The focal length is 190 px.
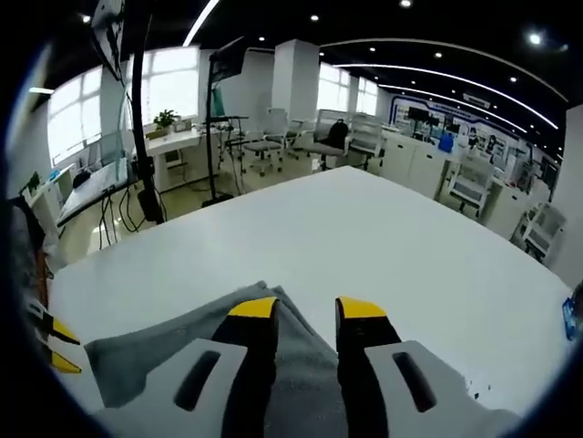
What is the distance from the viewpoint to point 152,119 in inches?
107.60

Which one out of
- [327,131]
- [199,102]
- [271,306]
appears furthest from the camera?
[199,102]

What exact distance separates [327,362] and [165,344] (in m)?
0.22

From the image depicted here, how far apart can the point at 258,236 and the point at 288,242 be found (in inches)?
2.53

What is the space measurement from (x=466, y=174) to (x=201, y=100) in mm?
4922

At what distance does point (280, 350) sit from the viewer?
0.19 m

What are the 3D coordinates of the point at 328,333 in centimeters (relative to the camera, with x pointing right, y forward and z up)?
(3.4, 22.0, -16.0)

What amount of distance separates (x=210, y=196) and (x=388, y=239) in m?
2.26

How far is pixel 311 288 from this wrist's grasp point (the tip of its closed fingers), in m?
0.17

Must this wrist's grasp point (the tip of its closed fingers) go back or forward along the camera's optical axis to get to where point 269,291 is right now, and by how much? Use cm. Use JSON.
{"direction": "forward", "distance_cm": 13.5}

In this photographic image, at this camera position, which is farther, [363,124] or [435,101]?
[435,101]

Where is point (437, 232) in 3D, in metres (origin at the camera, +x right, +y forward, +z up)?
(0.371, 0.435, -0.052)

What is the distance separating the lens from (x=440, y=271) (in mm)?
313

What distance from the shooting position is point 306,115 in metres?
3.94

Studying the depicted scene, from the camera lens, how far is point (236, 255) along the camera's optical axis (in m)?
0.34

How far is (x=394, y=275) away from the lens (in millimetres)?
313

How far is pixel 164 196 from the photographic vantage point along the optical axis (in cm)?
218.4

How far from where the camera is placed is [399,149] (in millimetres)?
2089

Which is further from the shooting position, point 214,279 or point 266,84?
point 266,84

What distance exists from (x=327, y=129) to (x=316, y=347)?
2678 millimetres

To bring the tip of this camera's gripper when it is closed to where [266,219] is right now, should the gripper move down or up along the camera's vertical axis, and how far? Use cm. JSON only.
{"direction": "up", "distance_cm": 4.2}

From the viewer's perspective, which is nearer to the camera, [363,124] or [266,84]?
[363,124]

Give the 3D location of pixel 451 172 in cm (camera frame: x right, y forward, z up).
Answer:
(180.4, 179.2, 49.1)

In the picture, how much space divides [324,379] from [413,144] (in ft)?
7.99

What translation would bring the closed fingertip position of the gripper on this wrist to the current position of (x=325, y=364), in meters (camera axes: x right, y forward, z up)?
(0.017, 0.052, -0.128)

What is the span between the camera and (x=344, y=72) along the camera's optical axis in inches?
189.03

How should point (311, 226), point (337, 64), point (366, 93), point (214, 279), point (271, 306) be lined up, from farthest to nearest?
1. point (366, 93)
2. point (337, 64)
3. point (311, 226)
4. point (214, 279)
5. point (271, 306)
